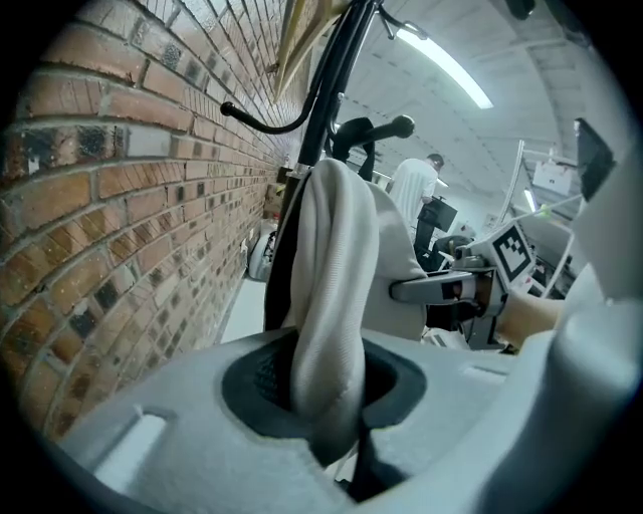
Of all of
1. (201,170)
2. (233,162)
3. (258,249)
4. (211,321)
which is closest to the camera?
(201,170)

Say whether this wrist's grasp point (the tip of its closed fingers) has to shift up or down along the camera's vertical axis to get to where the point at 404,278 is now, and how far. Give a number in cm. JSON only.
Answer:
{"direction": "up", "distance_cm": 2.4}

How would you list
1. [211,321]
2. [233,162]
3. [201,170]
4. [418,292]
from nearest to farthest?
1. [418,292]
2. [201,170]
3. [233,162]
4. [211,321]

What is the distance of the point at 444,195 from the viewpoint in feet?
12.412

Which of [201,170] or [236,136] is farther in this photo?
[236,136]

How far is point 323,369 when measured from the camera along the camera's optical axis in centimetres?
7.0

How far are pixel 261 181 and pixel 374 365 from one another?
1.407 metres

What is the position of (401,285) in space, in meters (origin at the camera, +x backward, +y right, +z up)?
(-0.173, 0.099, -0.038)

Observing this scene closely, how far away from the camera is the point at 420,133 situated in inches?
99.34

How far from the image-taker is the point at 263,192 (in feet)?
4.545

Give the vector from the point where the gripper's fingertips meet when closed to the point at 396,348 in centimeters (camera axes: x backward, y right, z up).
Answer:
(4.3, 3.1, 0.5)

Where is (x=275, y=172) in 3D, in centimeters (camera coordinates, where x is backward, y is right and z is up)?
(-174.2, -57.8, 105.8)

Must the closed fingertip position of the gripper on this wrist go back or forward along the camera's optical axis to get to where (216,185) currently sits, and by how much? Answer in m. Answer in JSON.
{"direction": "forward", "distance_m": 0.372}

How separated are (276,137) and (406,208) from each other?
58.26 inches

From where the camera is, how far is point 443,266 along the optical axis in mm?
1479

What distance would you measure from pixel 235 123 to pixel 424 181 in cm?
169.0

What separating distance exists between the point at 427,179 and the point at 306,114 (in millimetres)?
1707

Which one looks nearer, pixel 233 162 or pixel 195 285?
pixel 195 285

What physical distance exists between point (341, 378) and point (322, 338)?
0.024 meters

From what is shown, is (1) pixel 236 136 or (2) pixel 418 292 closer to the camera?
(2) pixel 418 292

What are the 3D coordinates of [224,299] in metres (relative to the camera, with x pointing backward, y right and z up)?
(-0.849, -0.614, -0.282)

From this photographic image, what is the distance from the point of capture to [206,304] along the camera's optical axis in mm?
593

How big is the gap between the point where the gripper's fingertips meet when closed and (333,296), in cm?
4.3

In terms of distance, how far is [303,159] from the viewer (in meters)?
0.197

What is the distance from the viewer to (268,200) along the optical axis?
1567mm

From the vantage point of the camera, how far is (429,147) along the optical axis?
9.548ft

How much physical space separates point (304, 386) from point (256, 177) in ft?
3.994
